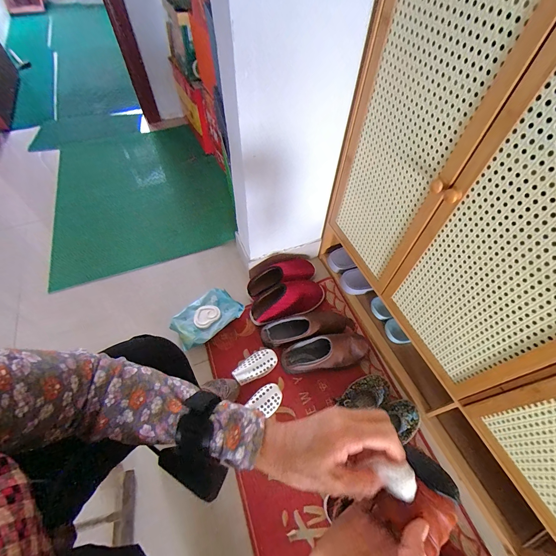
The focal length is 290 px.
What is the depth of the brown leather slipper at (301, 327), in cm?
86.6
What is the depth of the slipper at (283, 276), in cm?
94.2
